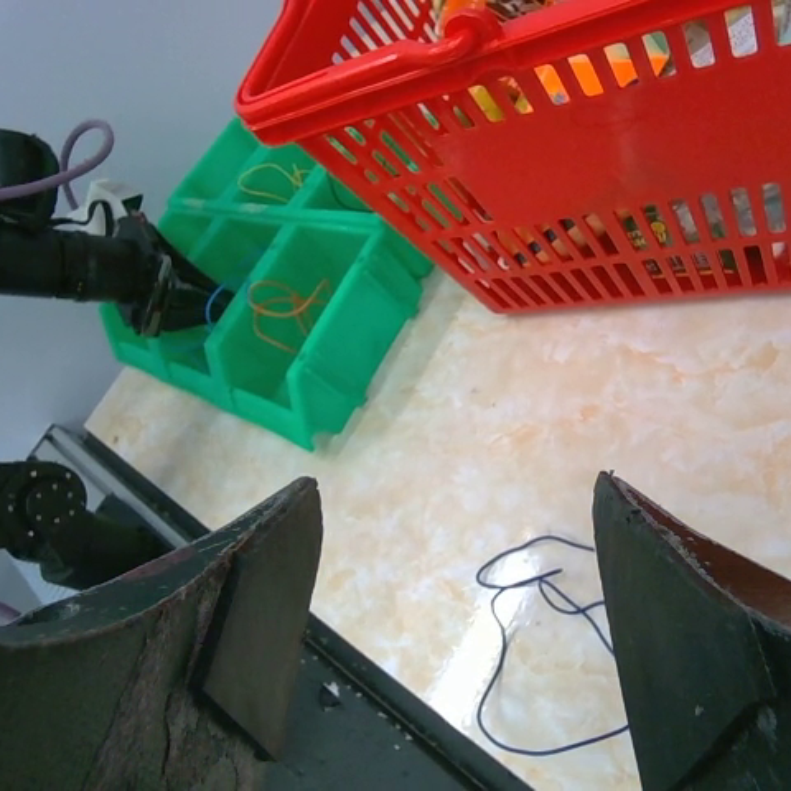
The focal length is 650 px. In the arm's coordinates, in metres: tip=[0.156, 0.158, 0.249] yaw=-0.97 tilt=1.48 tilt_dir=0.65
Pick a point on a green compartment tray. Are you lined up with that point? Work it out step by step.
Green compartment tray: at (294, 374)
Going straight down, the gripper lands at: (685, 675)
Error right in the image ≈ -0.226 m
Error up in the image ≈ 0.211 m
Image right, in the arm's axes = (cos(yaw), sin(yaw)) = (cos(-0.97), sin(-0.97)) = (0.565, -0.825)
Image up, in the arm's axes = (-sin(yaw), cos(yaw)) = (0.825, 0.565)
Move = error right · image right + error up · image up = -0.226 · (0.565, -0.825) + 0.211 · (0.825, 0.565) = (0.046, 0.306) m
Target = tip + move = (0.156, 0.158) + (0.046, 0.306) = (0.202, 0.464) m
Distance to move = √(0.046² + 0.306²) = 0.309 m
Lined up (within 0.02 m)? 0.309 ≥ 0.02, so no
